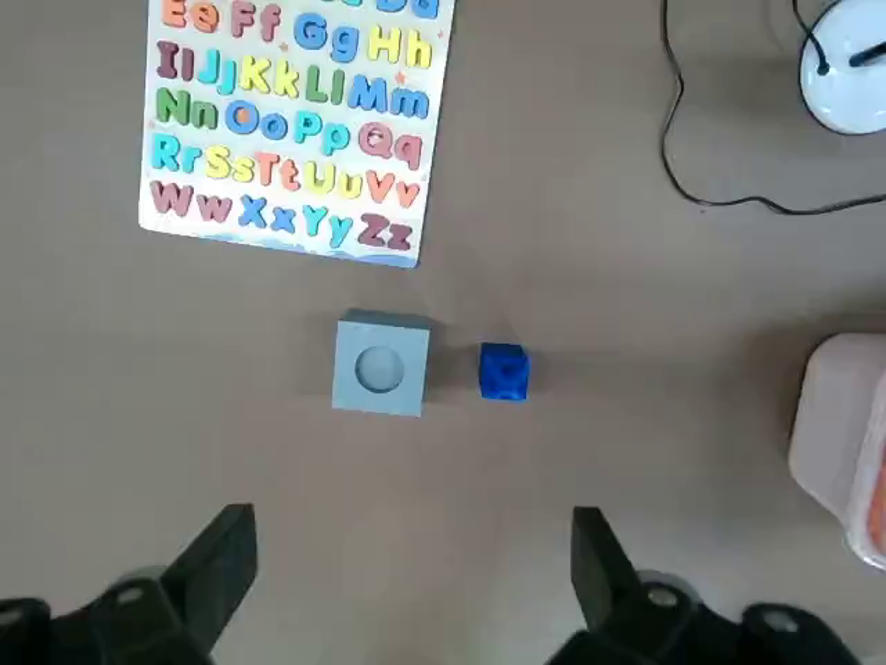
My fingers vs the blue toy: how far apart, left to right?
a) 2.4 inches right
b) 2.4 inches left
a

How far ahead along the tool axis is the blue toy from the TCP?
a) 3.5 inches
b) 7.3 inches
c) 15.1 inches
c

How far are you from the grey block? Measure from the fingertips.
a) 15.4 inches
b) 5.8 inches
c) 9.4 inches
a

